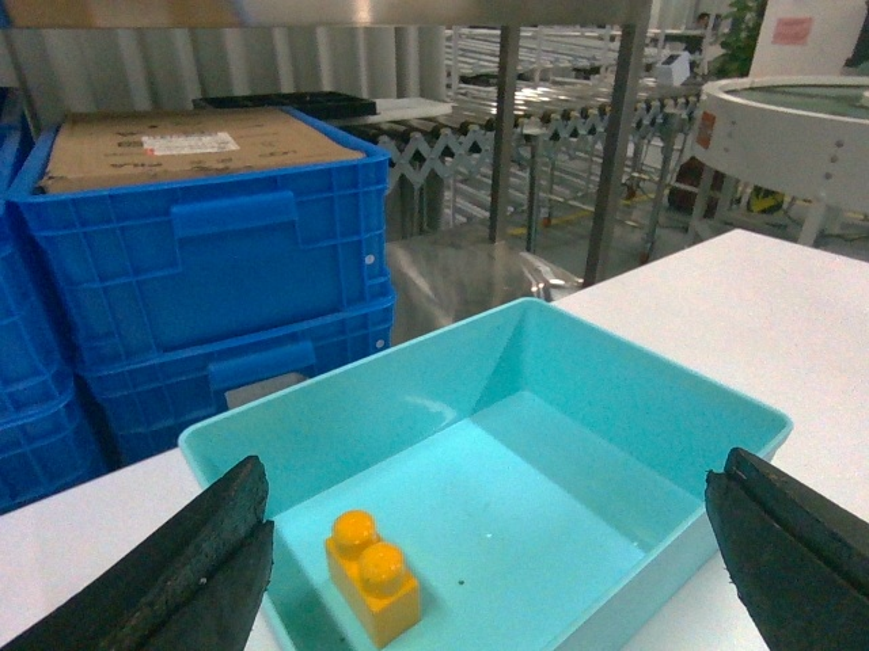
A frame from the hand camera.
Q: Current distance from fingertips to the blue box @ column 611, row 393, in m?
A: 0.380 m
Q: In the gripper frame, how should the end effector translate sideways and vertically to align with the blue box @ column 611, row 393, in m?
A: 0.131 m right, 0.202 m down
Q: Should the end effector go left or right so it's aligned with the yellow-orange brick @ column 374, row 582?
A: Left
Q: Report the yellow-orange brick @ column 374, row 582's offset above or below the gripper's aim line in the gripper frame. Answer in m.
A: 0.198 m down
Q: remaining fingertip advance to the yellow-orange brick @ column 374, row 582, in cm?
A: 11.5 cm
